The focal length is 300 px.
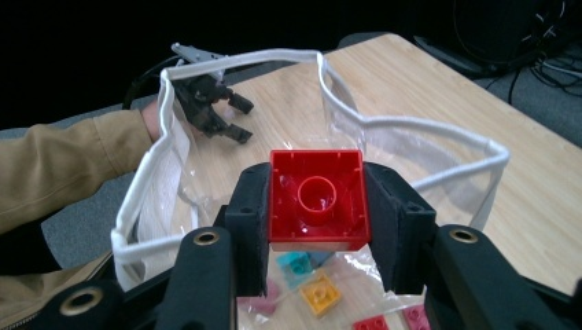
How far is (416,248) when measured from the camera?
75 millimetres

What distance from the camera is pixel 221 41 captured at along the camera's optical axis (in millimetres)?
1363

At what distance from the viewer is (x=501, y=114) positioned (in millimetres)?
486

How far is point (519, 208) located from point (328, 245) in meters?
0.40

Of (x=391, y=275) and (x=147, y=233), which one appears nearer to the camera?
(x=391, y=275)

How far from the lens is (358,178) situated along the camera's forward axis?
0.11 metres

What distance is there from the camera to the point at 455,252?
0.205 ft

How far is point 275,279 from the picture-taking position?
33.9 cm

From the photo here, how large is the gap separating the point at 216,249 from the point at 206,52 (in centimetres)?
38.9

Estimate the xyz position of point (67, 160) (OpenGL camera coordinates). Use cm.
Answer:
(-30.0, 0.6, -39.9)

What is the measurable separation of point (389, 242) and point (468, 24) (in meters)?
1.77

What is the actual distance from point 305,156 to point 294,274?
0.26 m

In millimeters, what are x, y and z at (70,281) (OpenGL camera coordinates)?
(-291, -154, -392)

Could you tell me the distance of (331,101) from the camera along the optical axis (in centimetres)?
23.7

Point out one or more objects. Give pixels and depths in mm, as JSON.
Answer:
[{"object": "red brick", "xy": [316, 198], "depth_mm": 111}]

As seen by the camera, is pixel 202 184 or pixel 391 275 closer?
pixel 391 275

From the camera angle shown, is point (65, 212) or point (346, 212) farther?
point (65, 212)

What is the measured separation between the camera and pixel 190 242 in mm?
68
